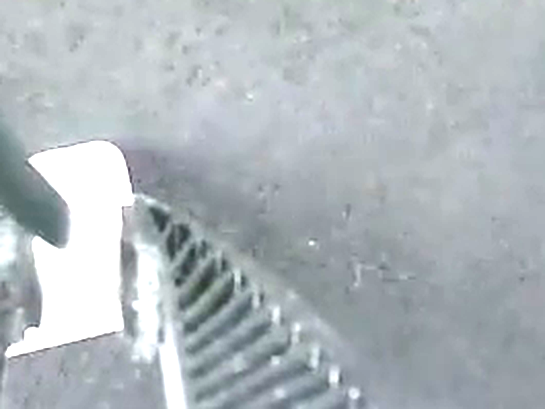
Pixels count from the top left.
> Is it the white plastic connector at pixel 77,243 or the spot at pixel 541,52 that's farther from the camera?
the spot at pixel 541,52
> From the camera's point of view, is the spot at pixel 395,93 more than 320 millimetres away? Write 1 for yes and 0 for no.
0
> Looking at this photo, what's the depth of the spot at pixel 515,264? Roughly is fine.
185 millimetres
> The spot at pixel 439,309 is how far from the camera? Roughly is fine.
182 millimetres
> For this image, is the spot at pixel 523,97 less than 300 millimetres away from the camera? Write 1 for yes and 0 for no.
1
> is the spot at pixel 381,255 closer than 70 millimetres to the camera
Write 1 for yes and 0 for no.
0
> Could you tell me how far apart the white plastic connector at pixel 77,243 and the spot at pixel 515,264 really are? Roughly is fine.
92 millimetres
